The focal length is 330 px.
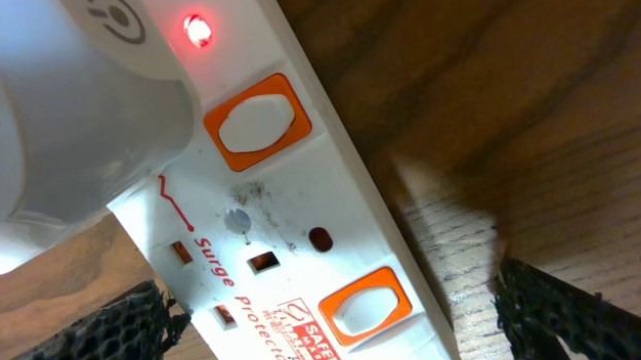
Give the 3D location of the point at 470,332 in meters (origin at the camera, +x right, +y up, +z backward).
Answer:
(0.048, -0.049, -0.106)

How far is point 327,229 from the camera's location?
79mm

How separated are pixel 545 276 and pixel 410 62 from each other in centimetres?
6.4

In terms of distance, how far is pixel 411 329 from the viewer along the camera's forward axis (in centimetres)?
8.6

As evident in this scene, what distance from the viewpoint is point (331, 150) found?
7.7 cm

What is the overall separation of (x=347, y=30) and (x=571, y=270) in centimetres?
8.9

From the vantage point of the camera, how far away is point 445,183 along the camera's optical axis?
0.300ft

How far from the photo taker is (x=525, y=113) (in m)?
0.08

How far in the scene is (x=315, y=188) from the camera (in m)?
0.08

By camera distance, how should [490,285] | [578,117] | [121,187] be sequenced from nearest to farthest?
[121,187], [578,117], [490,285]

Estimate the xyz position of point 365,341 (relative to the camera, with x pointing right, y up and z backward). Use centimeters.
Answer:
(1.1, -4.2, -8.5)

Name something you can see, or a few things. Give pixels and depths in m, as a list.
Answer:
- white adapter (65, 118): 0.045 m
- red lamp (199, 29): 0.069 m
- strip (291, 231): 0.079 m

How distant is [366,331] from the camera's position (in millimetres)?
85

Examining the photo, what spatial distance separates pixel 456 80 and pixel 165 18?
0.07 metres

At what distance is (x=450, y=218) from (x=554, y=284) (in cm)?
2.8

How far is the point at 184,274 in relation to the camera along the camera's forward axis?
0.09 metres

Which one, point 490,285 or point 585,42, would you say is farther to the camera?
point 490,285

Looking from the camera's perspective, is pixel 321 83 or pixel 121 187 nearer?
pixel 121 187
